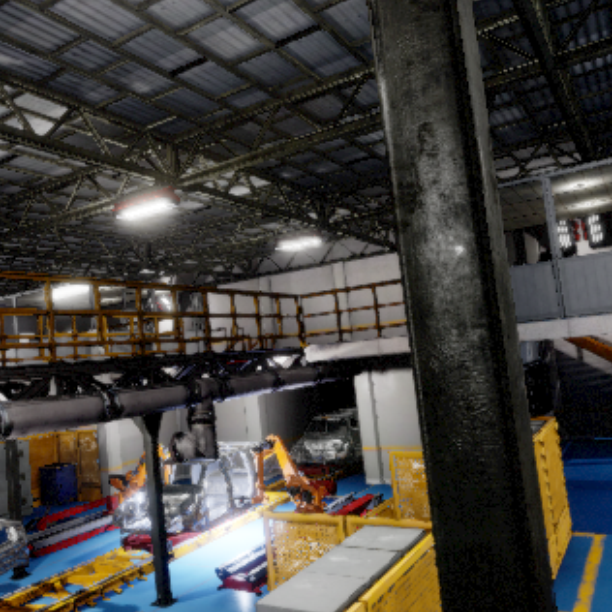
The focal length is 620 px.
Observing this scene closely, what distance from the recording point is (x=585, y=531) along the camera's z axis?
13.0 m

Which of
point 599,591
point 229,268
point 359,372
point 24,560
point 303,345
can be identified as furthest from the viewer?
point 229,268

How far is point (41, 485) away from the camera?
1890 cm

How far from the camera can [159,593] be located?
402 inches

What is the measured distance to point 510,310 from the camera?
3177 millimetres

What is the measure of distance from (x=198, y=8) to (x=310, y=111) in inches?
190

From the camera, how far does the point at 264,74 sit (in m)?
11.5

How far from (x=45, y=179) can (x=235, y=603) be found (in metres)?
11.3

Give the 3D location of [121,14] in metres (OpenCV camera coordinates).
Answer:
(-2.76, -4.29, 8.85)

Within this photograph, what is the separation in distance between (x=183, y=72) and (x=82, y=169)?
18.0ft

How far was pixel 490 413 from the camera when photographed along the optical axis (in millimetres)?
2960

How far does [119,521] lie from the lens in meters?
13.0

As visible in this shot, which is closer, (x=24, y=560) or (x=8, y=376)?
(x=8, y=376)

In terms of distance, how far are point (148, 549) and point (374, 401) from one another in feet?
28.0

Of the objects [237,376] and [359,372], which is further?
[359,372]

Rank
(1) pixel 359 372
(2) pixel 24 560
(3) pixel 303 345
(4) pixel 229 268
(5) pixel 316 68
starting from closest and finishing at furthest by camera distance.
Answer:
(2) pixel 24 560 → (5) pixel 316 68 → (3) pixel 303 345 → (1) pixel 359 372 → (4) pixel 229 268

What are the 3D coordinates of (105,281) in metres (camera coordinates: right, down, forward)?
(-3.39, -0.40, 9.98)

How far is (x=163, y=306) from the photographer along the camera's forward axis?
33163 mm

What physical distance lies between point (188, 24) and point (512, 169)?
45.9 feet

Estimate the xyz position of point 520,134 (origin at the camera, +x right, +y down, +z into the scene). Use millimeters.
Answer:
(5477, -4513, 17253)

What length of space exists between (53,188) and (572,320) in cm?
1272

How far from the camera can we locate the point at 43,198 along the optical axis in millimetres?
15741

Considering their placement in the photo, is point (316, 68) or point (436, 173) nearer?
point (436, 173)
